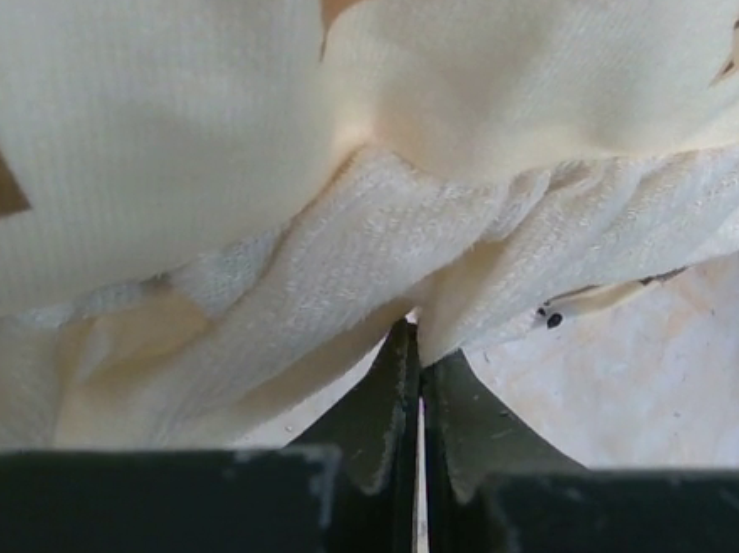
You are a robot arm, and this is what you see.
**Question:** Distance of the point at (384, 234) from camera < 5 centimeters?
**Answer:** No

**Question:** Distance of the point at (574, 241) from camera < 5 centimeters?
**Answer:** No

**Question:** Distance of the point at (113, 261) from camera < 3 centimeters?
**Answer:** No

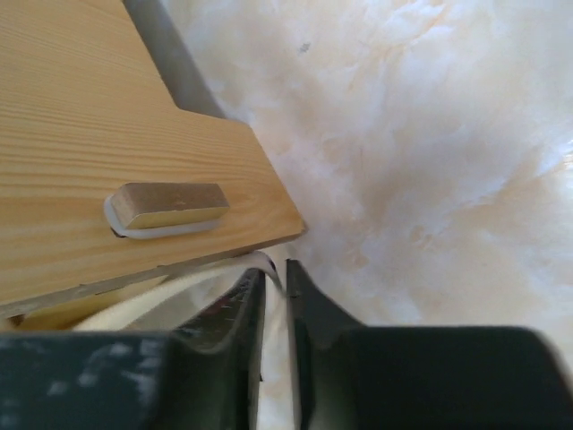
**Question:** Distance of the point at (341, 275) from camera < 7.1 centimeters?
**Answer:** No

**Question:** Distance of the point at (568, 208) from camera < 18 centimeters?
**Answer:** Yes

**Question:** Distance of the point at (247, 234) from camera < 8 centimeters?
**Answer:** No

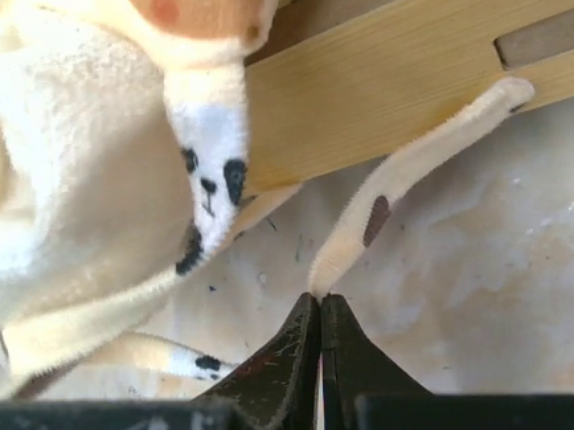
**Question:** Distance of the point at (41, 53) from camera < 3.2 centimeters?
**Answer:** No

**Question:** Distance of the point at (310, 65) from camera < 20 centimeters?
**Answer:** Yes

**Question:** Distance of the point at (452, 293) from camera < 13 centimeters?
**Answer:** No

